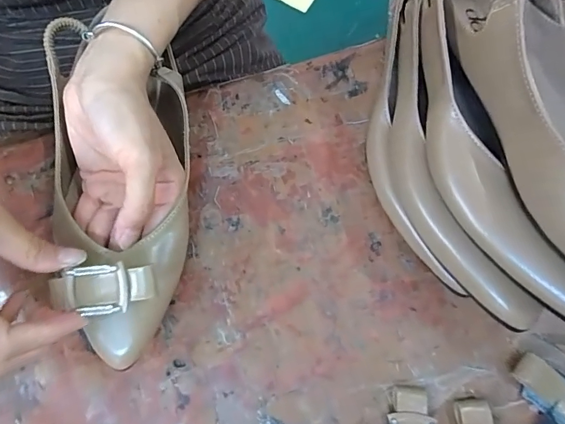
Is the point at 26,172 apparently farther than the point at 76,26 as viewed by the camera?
Yes

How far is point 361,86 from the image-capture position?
1.068 ft

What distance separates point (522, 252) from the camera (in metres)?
0.218

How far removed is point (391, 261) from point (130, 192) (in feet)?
0.602

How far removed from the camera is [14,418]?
255 mm

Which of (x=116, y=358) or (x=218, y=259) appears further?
(x=218, y=259)

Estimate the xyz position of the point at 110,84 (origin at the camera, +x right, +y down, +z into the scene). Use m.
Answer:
(-0.099, -0.073, 0.220)

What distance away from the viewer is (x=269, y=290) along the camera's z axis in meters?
0.287

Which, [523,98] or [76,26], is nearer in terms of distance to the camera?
[523,98]

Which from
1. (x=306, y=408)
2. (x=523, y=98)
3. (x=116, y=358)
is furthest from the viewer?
(x=306, y=408)

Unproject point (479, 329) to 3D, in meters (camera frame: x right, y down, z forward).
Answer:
(0.129, 0.077, 0.293)

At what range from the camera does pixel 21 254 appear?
20.7 centimetres

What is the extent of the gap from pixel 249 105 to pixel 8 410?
0.267m

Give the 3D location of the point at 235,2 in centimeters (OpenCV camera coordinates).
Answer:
(-4.8, -21.3, 39.8)

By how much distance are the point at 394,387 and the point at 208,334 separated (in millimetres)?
124

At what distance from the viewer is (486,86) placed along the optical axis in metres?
0.227

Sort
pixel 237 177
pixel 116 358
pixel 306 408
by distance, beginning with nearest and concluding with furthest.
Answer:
1. pixel 116 358
2. pixel 306 408
3. pixel 237 177

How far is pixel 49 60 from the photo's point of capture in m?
0.251

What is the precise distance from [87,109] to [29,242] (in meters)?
0.081

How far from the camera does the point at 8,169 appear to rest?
29.1 cm

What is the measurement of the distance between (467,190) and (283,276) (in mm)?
129

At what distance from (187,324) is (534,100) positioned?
9.31 inches

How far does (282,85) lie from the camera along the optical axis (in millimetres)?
322
